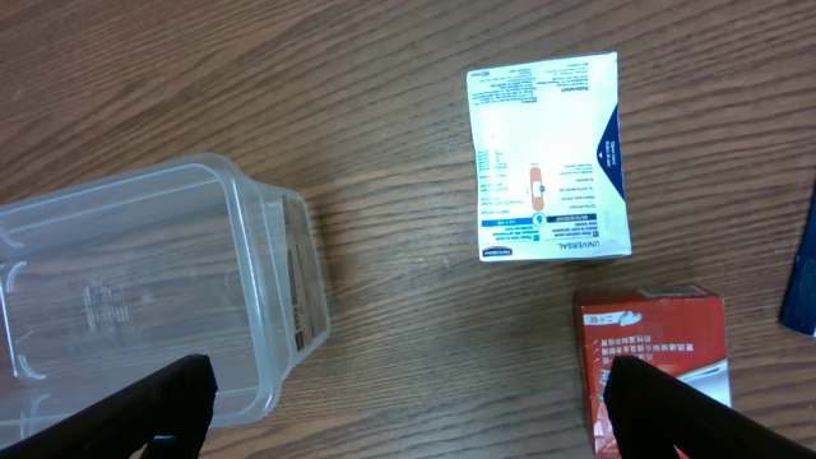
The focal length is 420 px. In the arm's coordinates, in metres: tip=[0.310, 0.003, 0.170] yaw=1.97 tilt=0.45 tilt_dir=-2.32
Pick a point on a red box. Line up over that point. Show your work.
Red box: pixel (655, 324)
Spot straight below the gripper: (459, 274)
Error right in the image ≈ 0.108 m
Error up in the image ≈ -0.019 m
Image right, in the arm's axes = (cos(yaw), sin(yaw)) = (cos(1.97), sin(1.97)) = (-0.389, 0.921)
Image up, in the arm's axes = (-sin(yaw), cos(yaw)) = (-0.921, -0.389)
Move = error right × image right + error up × image up = 0.108 × (-0.389, 0.921) + (-0.019) × (-0.921, -0.389) = (-0.025, 0.107) m
Target = tip + move = (0.310, 0.003) + (-0.025, 0.107) = (0.285, 0.110) m
Length of the move = √((-0.025)² + 0.107²) = 0.110 m
Lined up before the move (within 0.02 m)? 0.110 ≥ 0.02, so no
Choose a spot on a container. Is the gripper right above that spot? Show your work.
Container: pixel (160, 262)
Spot straight below the gripper: (459, 274)
Error right in the image ≈ -0.235 m
Error up in the image ≈ 0.001 m
Image right, in the arm's axes = (cos(yaw), sin(yaw)) = (cos(1.97), sin(1.97)) = (-0.389, 0.921)
Image up, in the arm's axes = (-sin(yaw), cos(yaw)) = (-0.921, -0.389)
Move = error right × image right + error up × image up = -0.235 × (-0.389, 0.921) + 0.001 × (-0.921, -0.389) = (0.090, -0.217) m
Target = tip + move = (0.310, 0.003) + (0.090, -0.217) = (0.400, -0.214) m
Length of the move = √(0.090² + (-0.217)²) = 0.235 m
Lined up (within 0.02 m)? 0.235 ≥ 0.02, so no
